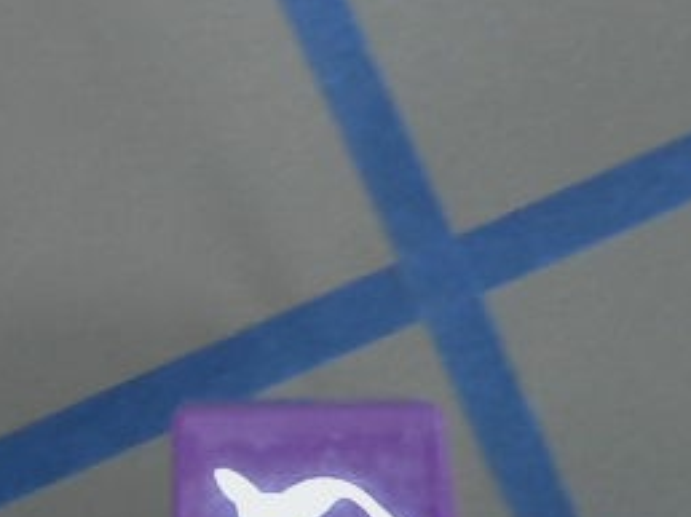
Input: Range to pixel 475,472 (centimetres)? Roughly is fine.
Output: 20 cm
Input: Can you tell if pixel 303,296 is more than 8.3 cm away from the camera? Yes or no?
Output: Yes
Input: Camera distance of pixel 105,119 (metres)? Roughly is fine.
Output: 0.20 m
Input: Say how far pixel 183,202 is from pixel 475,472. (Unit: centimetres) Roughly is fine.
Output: 6 cm
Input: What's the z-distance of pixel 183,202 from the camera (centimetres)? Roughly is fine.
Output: 20 cm
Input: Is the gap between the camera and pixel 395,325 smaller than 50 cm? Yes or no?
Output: Yes
